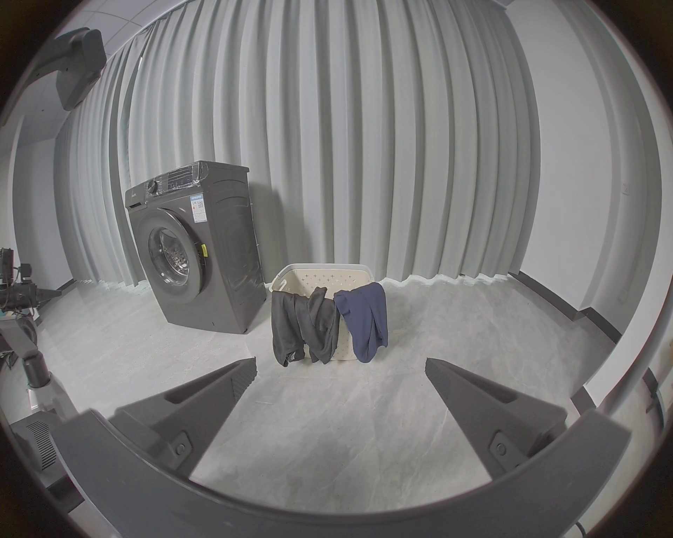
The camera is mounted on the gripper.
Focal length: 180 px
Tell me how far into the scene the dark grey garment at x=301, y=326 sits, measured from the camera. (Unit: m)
0.60 meters

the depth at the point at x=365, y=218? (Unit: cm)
120 centimeters

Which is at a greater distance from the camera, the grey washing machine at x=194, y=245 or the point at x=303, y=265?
The point at x=303, y=265

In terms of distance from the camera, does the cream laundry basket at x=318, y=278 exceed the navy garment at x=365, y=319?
Yes

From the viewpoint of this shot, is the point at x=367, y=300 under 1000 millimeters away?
Yes

